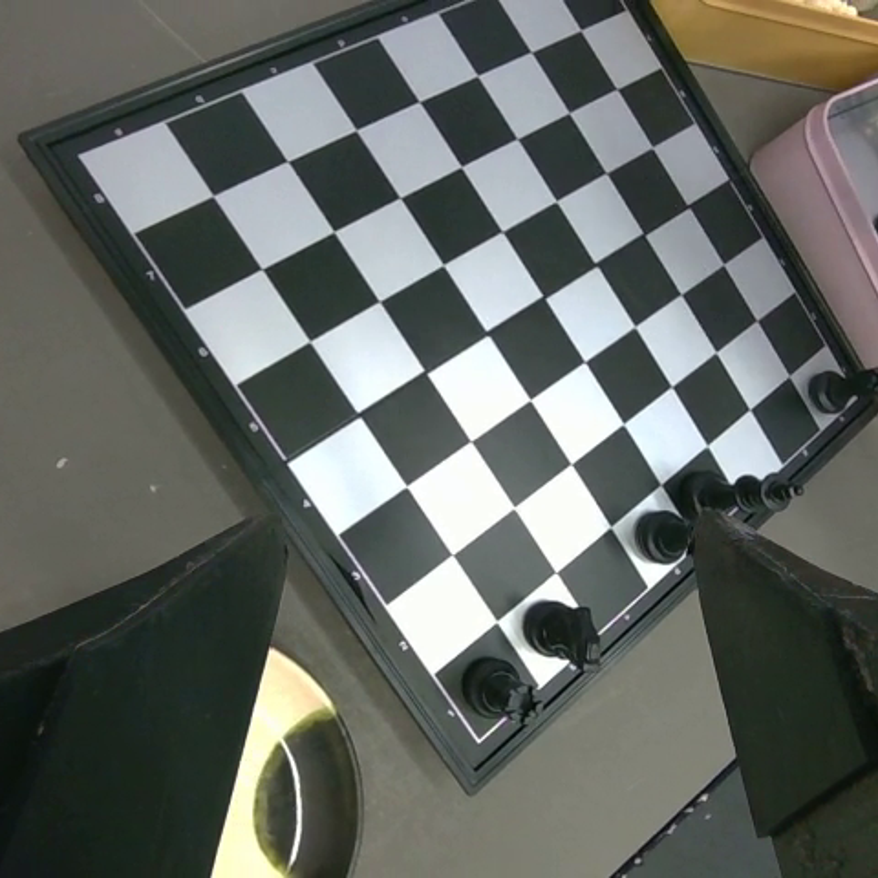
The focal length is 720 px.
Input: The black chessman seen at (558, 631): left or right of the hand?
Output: That's right.
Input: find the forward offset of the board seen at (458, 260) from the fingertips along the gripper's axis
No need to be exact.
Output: Something like 19 cm.
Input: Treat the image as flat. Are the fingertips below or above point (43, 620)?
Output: The fingertips appear above point (43, 620) in the image.
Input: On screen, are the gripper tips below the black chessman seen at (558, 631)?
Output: No.
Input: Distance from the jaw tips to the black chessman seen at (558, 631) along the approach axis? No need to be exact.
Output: Approximately 5 cm.
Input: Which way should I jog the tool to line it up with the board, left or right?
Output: I'd say left.
